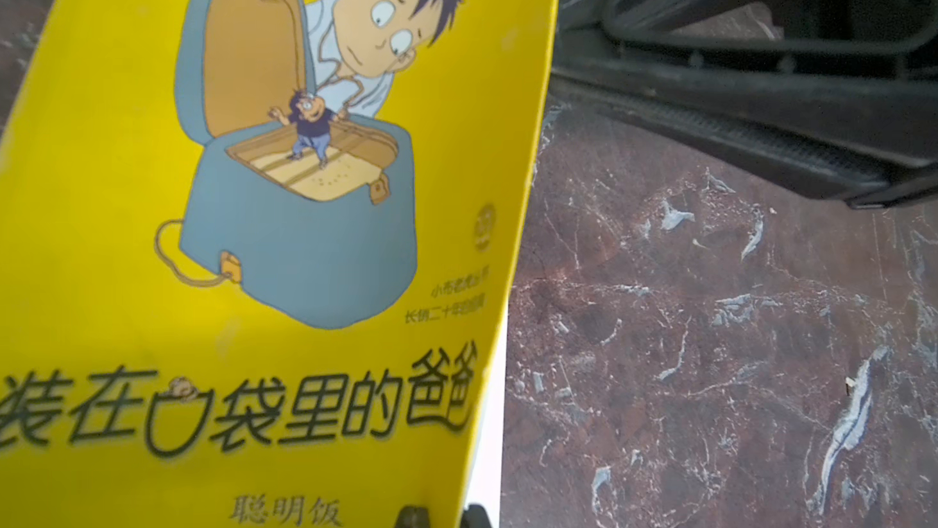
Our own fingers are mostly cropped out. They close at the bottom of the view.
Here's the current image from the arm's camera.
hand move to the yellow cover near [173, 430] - Left: 6.4 cm, up: 1.0 cm and forward: 1.5 cm
